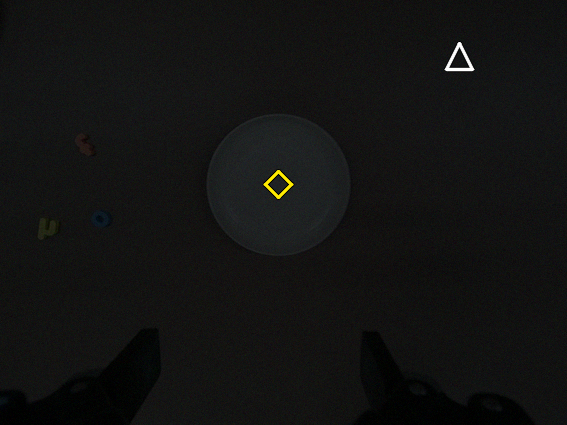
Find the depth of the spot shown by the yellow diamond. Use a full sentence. The spot shown by the yellow diamond sits 496 mm from the camera.
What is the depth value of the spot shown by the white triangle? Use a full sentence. The spot shown by the white triangle is at a depth of 469 mm.
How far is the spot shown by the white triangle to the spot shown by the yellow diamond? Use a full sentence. The estimated distance from the spot shown by the yellow diamond to the spot shown by the white triangle is 307 mm.
